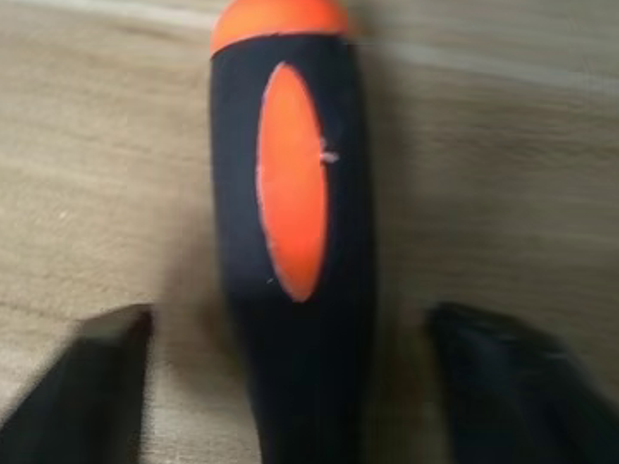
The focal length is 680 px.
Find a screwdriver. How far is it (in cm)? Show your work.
Position in the image: (289, 128)
Edge pixels: (231, 315), (375, 304)
Size in the image = sqrt((375 - 231)^2 + (315 - 304)^2) = 144 px
Real size: about 2.2 cm
Distance = focal length * real size / size in the image = 680 * 2.2 / 144 = 10.4 cm
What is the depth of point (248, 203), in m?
0.100
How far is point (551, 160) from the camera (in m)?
0.115
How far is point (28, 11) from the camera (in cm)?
12.6
